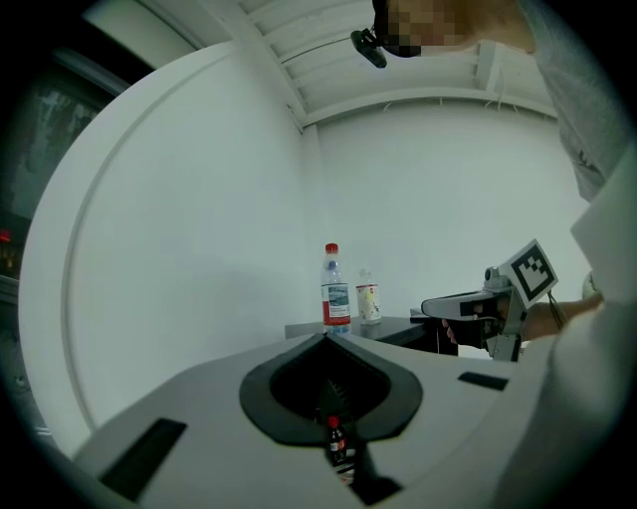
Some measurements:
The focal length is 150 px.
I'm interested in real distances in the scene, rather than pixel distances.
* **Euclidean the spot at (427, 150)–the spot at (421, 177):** 291 millimetres.
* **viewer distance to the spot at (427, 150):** 844 millimetres.
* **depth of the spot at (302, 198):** 990 millimetres.
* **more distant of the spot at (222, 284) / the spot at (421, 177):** The spot at (421, 177).
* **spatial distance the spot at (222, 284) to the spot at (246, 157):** 523 millimetres.
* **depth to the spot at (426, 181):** 812 millimetres.
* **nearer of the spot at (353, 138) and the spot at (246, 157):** The spot at (246, 157).
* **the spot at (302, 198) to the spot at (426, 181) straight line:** 851 millimetres.
